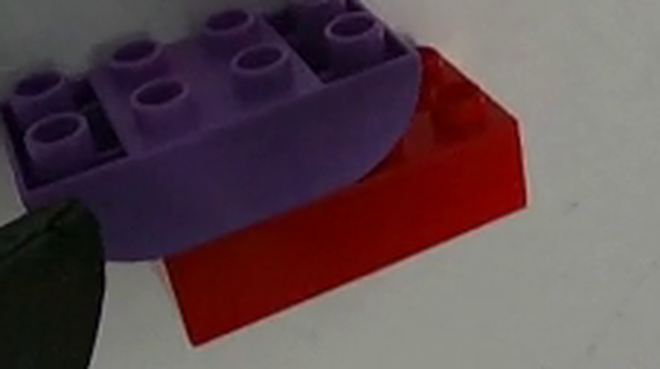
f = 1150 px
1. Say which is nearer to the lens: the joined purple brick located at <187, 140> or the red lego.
The joined purple brick.
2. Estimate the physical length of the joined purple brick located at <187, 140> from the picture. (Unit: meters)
0.064 m.
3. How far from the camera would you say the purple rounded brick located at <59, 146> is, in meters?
0.167 m.
